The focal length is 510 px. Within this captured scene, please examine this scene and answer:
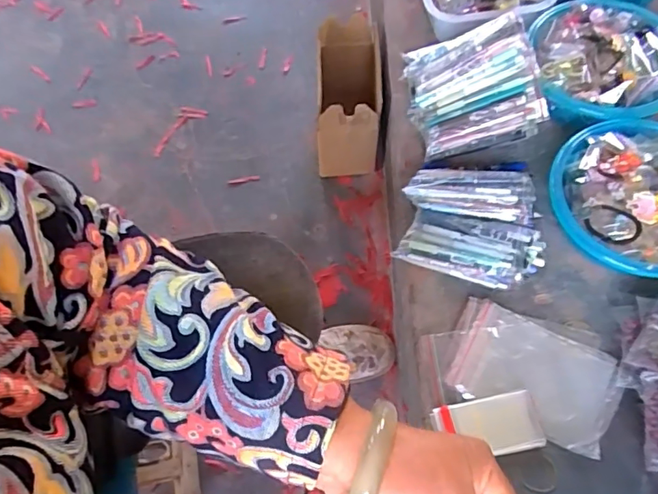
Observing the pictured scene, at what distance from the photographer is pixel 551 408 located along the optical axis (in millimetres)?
591

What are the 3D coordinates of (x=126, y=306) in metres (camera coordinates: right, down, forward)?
(-0.119, 0.035, 0.295)

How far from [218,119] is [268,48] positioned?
211mm

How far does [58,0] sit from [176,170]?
645 mm

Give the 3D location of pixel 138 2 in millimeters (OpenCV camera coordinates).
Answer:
(-449, -569, 1231)

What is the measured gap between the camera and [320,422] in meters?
0.260

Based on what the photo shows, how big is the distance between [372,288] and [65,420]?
65.1 cm

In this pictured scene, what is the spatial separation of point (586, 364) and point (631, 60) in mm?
424

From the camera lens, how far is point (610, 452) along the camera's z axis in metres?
0.565

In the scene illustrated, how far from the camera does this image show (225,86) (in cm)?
109.8

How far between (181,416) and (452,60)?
59.9cm

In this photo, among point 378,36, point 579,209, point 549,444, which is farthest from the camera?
point 378,36

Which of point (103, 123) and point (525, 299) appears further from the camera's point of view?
point (103, 123)

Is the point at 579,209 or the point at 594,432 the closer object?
the point at 594,432

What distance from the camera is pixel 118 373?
0.291 metres

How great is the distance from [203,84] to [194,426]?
3.075ft

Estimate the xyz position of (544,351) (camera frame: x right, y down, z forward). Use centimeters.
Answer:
(26.6, 13.1, 61.7)

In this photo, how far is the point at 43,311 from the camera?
259mm

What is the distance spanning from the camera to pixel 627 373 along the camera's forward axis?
1.918ft

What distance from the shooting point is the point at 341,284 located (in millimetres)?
881

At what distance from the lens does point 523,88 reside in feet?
2.258

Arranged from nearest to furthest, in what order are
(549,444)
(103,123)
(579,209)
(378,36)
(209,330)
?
(209,330) < (549,444) < (579,209) < (378,36) < (103,123)

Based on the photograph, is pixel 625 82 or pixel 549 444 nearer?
pixel 549 444
